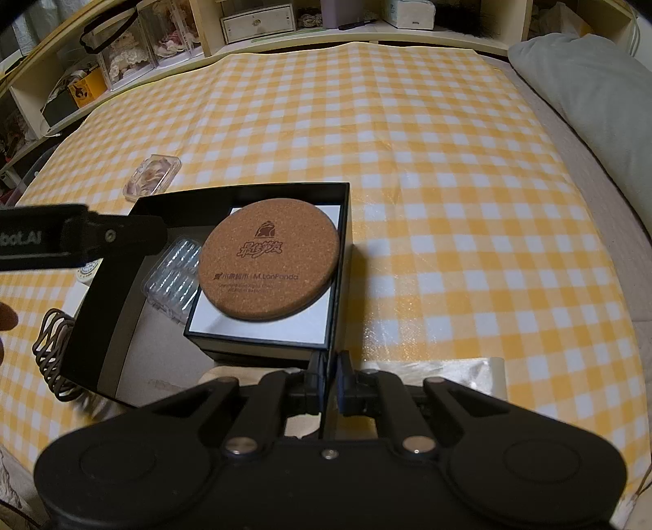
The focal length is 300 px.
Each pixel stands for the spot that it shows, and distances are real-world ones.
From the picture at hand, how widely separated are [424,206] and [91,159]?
563 mm

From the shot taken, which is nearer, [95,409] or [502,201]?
[95,409]

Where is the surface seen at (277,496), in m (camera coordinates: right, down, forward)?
(-0.009, 0.036, 0.041)

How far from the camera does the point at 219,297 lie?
0.179 m

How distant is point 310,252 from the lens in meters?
0.190

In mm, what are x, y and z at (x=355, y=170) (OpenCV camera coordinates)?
(24, -118, 304)

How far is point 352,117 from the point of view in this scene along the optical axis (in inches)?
13.84

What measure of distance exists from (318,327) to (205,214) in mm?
157

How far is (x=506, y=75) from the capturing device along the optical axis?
41.2 centimetres

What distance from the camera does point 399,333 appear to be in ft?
0.710

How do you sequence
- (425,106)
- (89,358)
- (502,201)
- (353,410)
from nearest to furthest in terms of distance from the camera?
1. (353,410)
2. (89,358)
3. (502,201)
4. (425,106)

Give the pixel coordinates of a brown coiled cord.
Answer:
(53, 350)

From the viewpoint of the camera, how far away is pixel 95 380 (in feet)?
0.593

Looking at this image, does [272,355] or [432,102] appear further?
[432,102]

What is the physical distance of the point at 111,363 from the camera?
0.201m

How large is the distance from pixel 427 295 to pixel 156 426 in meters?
0.209

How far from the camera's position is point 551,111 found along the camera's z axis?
360 mm

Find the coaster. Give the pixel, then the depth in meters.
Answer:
(268, 265), 0.188 meters

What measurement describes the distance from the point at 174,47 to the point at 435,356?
2.708 ft
